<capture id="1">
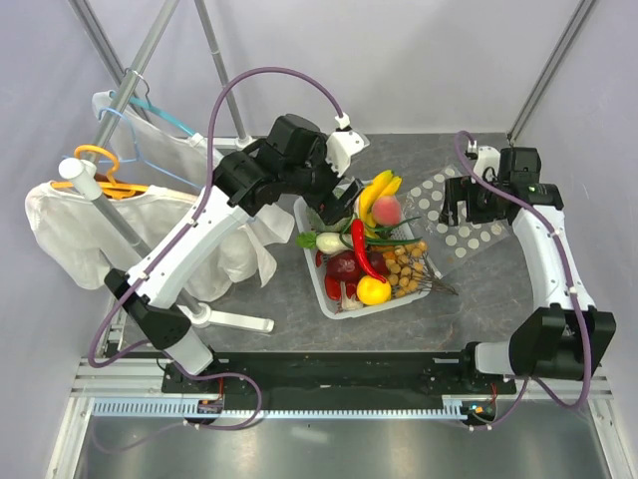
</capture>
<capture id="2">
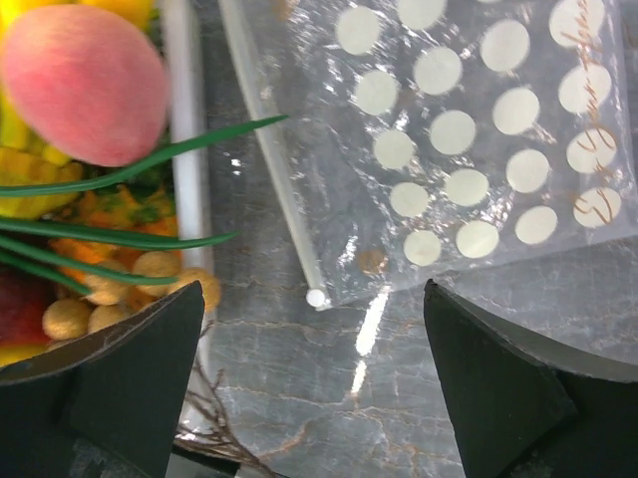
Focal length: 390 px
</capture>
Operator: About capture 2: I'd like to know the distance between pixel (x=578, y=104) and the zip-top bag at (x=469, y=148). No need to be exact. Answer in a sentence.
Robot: A string stretched from pixel (x=578, y=104) to the zip-top bag at (x=469, y=148) would measure 81 mm.
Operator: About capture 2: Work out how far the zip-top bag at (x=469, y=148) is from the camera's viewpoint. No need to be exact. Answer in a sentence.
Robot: From the lens, the zip-top bag at (x=469, y=148) is about 300 mm away.
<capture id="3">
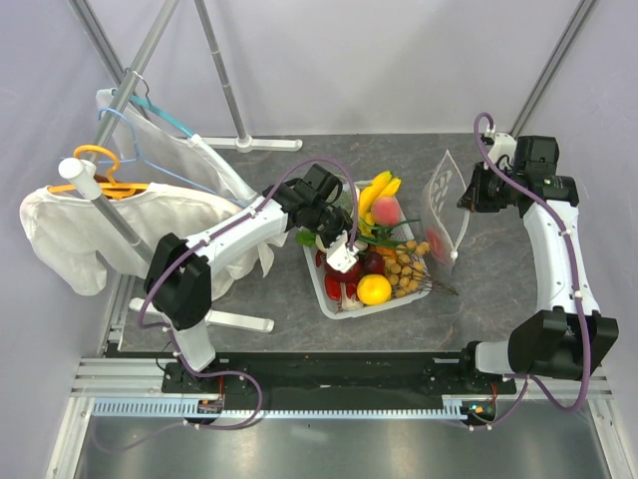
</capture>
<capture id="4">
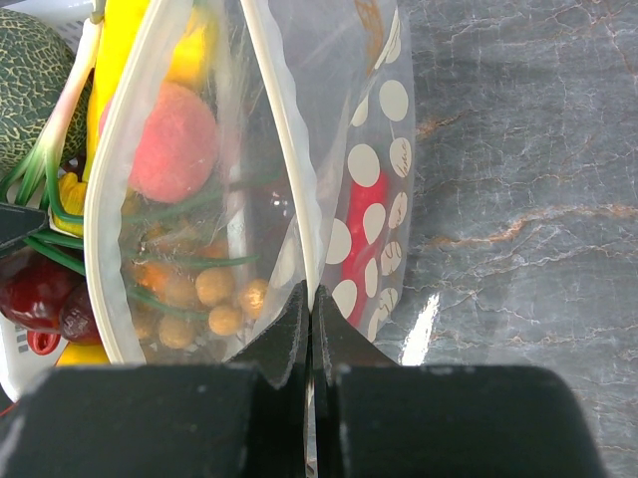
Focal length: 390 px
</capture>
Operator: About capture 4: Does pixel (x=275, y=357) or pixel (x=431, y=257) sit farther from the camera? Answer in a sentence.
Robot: Out of pixel (x=275, y=357) and pixel (x=431, y=257), the one further from the camera is pixel (x=431, y=257).
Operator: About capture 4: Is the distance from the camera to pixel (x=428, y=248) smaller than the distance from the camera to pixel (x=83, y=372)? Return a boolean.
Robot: False
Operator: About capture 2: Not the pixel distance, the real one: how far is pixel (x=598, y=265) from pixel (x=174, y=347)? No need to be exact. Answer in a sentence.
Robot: The estimated distance from pixel (x=174, y=347) to pixel (x=598, y=265) is 318 mm.
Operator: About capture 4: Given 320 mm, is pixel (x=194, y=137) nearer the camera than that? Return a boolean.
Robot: True
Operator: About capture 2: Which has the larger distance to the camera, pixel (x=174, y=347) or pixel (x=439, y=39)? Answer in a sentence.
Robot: Of pixel (x=174, y=347) and pixel (x=439, y=39), the one sitting further away is pixel (x=439, y=39).
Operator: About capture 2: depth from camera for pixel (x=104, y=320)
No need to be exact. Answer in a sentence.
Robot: Pixel (x=104, y=320) appears at a camera distance of 229 mm.
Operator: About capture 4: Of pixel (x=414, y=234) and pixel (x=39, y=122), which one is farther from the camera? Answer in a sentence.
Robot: From the camera's viewpoint, the farther of pixel (x=39, y=122) and pixel (x=414, y=234) is pixel (x=414, y=234).
